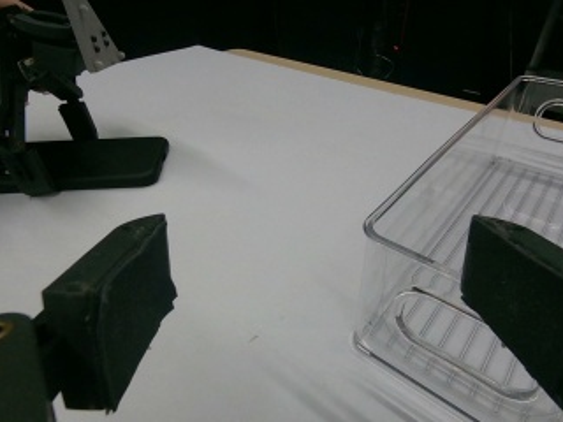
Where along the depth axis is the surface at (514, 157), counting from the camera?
13.2 in.
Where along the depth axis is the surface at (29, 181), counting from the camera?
11.3 in.
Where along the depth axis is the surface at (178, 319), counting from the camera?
8.1 in.
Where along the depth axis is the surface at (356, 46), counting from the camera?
62.6 in.
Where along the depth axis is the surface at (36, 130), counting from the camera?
15.8 in.
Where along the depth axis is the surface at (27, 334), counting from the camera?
2.2 in.
